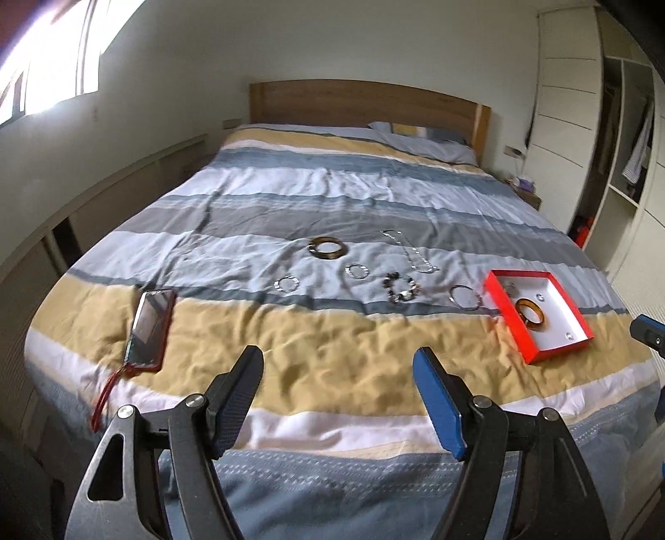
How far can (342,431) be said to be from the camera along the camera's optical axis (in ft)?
0.817

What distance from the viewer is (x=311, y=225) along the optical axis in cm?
60.3

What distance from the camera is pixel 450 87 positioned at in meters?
1.391

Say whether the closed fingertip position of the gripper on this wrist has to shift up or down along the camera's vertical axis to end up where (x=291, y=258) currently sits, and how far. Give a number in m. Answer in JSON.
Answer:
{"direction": "up", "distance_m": 0.083}

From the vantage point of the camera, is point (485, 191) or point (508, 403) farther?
point (485, 191)

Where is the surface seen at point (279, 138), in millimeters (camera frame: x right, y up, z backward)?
(-352, 865, -1330)

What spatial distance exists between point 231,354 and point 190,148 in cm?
201.2

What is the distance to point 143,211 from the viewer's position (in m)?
0.642

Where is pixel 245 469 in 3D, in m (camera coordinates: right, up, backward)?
(-0.086, -0.174, -0.181)

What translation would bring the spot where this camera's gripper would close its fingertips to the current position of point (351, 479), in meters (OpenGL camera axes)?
(0.012, -0.141, -0.049)

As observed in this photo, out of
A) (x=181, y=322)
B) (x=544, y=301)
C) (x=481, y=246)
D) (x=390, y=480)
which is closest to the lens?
(x=390, y=480)

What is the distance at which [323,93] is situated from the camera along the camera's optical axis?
149.4 centimetres

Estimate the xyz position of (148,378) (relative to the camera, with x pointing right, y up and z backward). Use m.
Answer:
(-0.279, -0.140, -0.282)

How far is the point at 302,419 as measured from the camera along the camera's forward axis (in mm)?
253

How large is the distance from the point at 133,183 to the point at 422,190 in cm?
157.9

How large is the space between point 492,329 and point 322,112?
1.838m

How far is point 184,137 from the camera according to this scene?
1464mm

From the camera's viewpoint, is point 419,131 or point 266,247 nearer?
point 266,247

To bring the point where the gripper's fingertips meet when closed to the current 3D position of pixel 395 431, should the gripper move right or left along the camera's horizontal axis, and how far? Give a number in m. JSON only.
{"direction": "right", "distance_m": 0.065}

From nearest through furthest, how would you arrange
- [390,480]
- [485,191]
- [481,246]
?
[390,480] < [481,246] < [485,191]

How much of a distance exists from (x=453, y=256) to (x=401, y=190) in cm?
43.2

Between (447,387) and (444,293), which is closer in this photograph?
(447,387)

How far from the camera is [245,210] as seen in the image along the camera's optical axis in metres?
0.649

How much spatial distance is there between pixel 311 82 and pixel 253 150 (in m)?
0.828

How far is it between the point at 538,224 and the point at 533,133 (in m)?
1.541

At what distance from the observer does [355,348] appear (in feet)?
1.121

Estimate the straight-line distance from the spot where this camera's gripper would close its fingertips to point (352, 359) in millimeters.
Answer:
207
